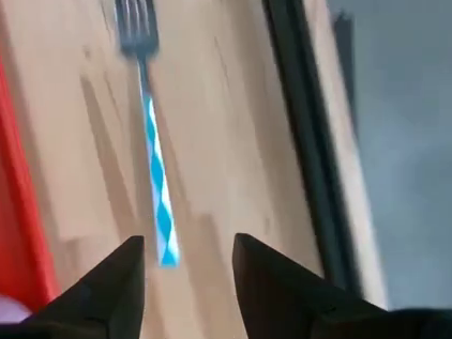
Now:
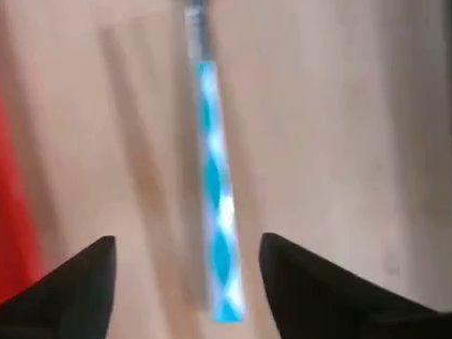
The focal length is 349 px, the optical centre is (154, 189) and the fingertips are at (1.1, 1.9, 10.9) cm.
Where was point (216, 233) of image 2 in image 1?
[160, 204]
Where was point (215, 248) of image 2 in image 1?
[160, 214]
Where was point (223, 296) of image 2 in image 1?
[165, 248]
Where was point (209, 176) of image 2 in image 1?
[154, 169]
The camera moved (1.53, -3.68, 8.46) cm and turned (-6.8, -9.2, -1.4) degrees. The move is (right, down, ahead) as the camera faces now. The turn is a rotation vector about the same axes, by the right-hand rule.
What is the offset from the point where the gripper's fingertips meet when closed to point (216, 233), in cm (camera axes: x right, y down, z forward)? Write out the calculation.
Same point in image 1: (160, 204)
Lens distortion: small
Without the rotation = (160, 204) rotated by (6.8, 9.2, 1.4) degrees = (217, 163)
Shift in y = 163 - 233 = -70 px
Pixels from centre = 163 - 189 = -26 px
Depth = (focal length · move down - pixels from centre · move ahead) / shift = (349 · (-3.68) - (-26) · 8.46) / (-70) = (-1284.32 - (-219.96)) / (-70) = -1064.36 / (-70) = 15.2 cm
Right of the camera = (x - centre x) · depth / focal length = (216 - 154) · 15.2 / 349 = 2.7 cm
Down from the camera = (y - centre y) · depth / focal length = (233 - 189) · 15.2 / 349 = 1.9 cm
From the fingertips = (right, down, depth) - fingertips = (2.7, 1.9, 15.2) - (1.1, 1.9, 10.9) = (1.6, 0.0, 4.3) cm
Would closing now pinch that exact spot? no
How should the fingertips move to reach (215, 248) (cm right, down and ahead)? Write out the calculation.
Same point in image 1: (160, 214)
Lens distortion: small
Without the rotation = (160, 214) rotated by (6.8, 9.2, 1.4) degrees = (217, 173)
Shift in y = 173 - 248 = -75 px
Pixels from centre = 173 - 189 = -16 px
Depth = (focal length · move down - pixels from centre · move ahead) / shift = (349 · (-3.68) - (-16) · 8.46) / (-75) = (-1284.32 - (-135.36)) / (-75) = -1148.96 / (-75) = 15.3 cm
Right of the camera = (x - centre x) · depth / focal length = (215 - 154) · 15.3 / 349 = 2.7 cm
Down from the camera = (y - centre y) · depth / focal length = (248 - 189) · 15.3 / 349 = 2.6 cm
From the fingertips = (right, down, depth) - fingertips = (2.7, 2.6, 15.3) - (1.1, 1.9, 10.9) = (1.6, 0.7, 4.4) cm
Would closing now pinch that exact spot? no
